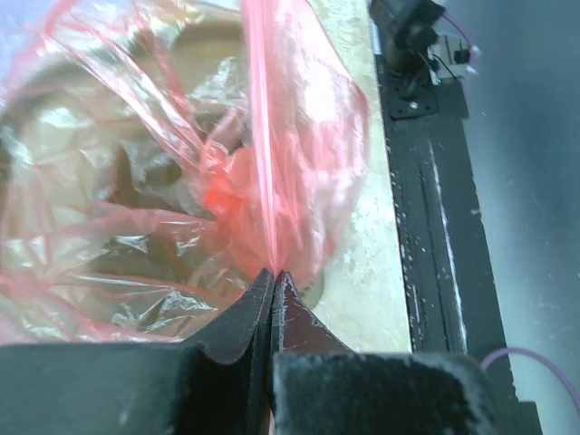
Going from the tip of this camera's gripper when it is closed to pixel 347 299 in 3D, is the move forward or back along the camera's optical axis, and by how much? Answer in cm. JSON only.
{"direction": "forward", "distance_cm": 33.3}

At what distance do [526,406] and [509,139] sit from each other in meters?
0.347

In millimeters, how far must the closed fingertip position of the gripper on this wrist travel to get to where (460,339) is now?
381

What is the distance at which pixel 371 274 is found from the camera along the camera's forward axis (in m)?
0.486

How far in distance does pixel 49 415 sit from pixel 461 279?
49.3 cm

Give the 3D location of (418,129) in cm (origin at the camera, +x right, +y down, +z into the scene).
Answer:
(18.4, -13.7, 53.0)

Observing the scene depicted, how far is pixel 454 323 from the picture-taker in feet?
1.458

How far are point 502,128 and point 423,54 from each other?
0.512ft

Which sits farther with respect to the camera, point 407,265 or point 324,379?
point 407,265

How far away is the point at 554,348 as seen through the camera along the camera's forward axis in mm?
417

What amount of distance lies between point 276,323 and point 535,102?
1.917ft

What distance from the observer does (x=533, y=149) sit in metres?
0.490

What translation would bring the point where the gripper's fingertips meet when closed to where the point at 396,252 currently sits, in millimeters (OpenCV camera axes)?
(147, 20, 340)

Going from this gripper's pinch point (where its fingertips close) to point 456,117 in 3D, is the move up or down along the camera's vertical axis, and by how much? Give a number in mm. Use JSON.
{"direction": "up", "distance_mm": 178}

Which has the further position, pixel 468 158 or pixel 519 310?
pixel 468 158

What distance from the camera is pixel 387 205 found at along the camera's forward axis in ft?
1.674

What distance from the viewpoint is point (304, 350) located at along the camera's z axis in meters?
0.073

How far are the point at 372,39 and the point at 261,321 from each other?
0.627 metres

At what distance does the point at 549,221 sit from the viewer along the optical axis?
18.05 inches

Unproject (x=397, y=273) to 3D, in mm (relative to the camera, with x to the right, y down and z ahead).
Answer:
(138, 72, 479)

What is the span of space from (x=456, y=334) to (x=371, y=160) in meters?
0.267

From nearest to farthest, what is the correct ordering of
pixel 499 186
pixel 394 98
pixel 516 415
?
pixel 516 415, pixel 499 186, pixel 394 98

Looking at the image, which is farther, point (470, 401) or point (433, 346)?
point (433, 346)

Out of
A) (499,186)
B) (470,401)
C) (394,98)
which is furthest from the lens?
(394,98)

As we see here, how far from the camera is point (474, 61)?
54.6 centimetres

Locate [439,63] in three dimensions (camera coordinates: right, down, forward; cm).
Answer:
(22.5, -24.4, 54.7)

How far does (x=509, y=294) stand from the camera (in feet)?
1.451
